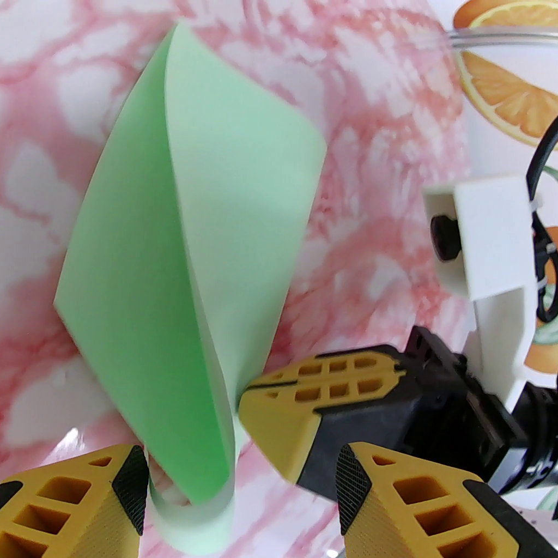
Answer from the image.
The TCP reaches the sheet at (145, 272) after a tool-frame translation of 2 centimeters left, 3 centimeters up and 4 centimeters forward.
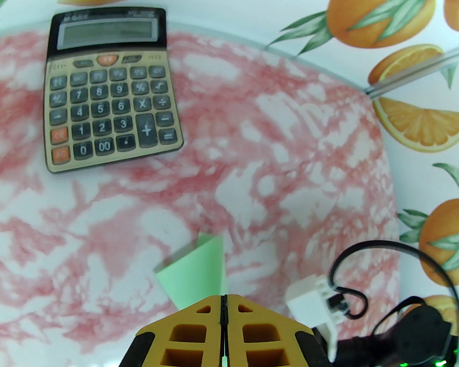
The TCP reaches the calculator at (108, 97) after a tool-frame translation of 10 centimeters left, 7 centimeters up and 17 centimeters forward.
